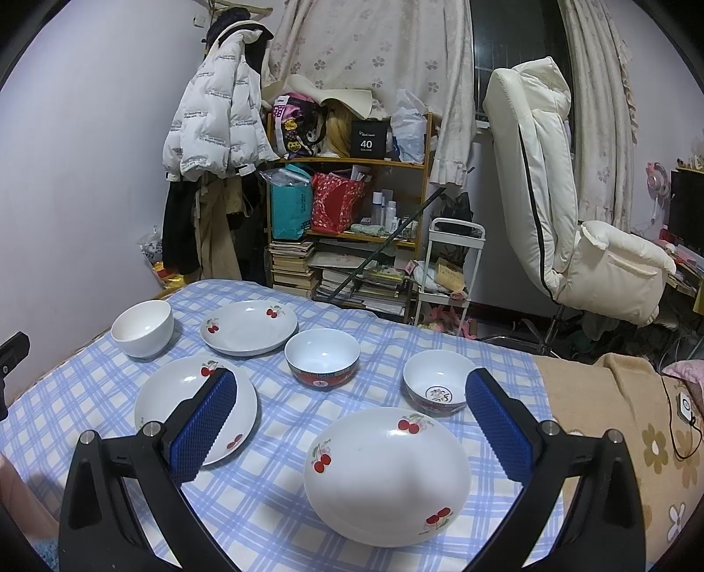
- closest to lens, the point at (450,489) or the point at (219,236): the point at (450,489)
- 3D distance between the point at (299,463) and the point at (268,137): 117.9 cm
- viewer distance to the point at (299,463): 27.1 cm
